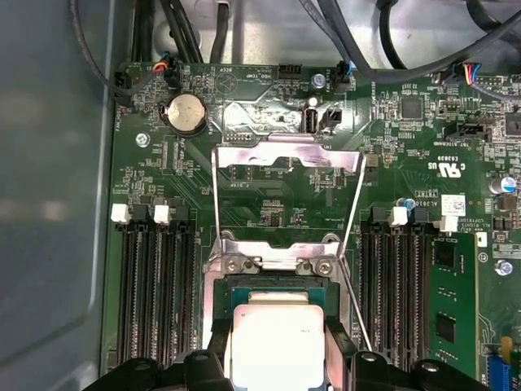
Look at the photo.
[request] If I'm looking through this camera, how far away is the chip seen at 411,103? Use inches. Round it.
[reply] About 7 in from the camera.
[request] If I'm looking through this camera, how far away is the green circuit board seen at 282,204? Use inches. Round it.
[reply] About 7 in from the camera.
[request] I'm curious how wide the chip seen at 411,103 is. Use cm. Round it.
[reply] It's about 1 cm across.
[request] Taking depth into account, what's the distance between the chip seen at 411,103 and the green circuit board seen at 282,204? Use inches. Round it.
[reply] 4 in or so.
